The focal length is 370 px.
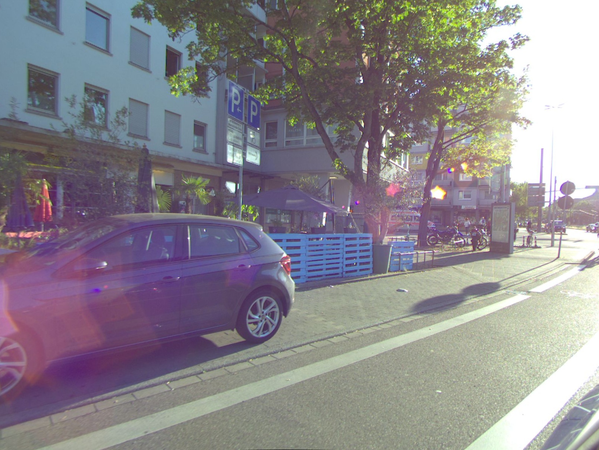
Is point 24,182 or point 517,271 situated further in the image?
point 517,271

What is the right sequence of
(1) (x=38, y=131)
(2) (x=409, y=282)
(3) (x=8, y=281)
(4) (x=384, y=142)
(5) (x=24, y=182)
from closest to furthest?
(3) (x=8, y=281)
(5) (x=24, y=182)
(2) (x=409, y=282)
(4) (x=384, y=142)
(1) (x=38, y=131)

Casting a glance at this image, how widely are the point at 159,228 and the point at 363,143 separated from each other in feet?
24.9

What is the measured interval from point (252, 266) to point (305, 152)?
63.6ft

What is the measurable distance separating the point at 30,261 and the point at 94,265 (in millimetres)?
688

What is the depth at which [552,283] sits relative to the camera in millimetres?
9622

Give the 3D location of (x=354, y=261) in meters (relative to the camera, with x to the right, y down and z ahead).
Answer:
(1.34, 0.85, 9.13)

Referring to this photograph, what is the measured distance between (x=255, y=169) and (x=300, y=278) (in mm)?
16850

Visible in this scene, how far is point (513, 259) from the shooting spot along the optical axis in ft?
47.2

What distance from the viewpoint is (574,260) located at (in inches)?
584

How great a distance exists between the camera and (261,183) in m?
24.7

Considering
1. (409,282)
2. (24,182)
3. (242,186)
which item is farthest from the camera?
(242,186)

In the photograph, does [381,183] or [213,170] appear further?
[213,170]

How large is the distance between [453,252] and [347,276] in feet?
31.0

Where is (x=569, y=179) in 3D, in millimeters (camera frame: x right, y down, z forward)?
(11517, -1871, 16248)

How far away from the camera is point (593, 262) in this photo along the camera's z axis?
14.5 metres

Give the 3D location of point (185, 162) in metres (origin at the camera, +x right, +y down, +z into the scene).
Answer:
(-5.62, -2.94, 18.03)

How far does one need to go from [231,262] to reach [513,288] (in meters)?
7.72

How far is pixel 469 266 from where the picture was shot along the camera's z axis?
12.1 meters

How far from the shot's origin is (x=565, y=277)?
10665mm

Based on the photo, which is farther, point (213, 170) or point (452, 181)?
point (452, 181)

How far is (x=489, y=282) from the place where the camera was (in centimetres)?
931

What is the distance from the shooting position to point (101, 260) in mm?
3173
